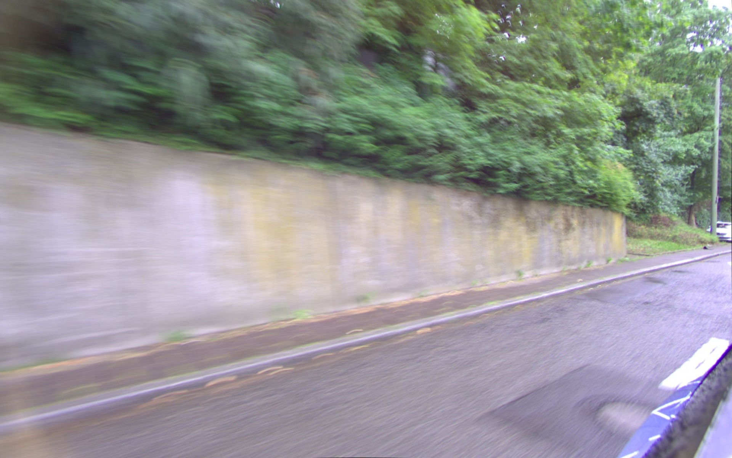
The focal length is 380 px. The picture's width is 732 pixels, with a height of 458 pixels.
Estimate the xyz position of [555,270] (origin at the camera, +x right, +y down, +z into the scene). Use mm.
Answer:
(5425, 1228, 10565)

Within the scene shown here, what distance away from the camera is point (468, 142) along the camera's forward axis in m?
7.94

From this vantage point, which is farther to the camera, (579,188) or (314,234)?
(579,188)

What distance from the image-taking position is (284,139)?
569 centimetres

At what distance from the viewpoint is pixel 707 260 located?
14.9 meters

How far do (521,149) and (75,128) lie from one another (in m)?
8.28

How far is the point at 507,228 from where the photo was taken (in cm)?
915

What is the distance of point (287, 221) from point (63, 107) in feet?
9.30

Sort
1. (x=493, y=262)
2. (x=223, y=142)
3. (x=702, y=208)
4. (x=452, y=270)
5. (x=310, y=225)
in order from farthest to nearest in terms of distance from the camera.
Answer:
(x=702, y=208), (x=493, y=262), (x=452, y=270), (x=310, y=225), (x=223, y=142)

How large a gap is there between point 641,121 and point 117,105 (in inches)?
754

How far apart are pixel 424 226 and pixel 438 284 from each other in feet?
3.86

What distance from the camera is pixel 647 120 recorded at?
52.5ft

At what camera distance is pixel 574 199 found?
11.5 meters

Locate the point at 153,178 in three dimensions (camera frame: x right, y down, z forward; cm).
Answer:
(-246, -52, 450)

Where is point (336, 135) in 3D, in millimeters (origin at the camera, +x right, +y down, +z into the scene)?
(-373, -1267, 5598)

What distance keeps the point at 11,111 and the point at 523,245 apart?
967cm

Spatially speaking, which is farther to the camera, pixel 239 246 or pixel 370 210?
pixel 370 210

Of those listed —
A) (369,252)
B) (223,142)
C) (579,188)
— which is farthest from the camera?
(579,188)

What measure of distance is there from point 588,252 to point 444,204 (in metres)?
7.02

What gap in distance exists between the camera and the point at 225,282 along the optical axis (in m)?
4.99

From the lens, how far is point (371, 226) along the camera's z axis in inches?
257

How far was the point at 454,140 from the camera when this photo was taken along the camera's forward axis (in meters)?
7.20
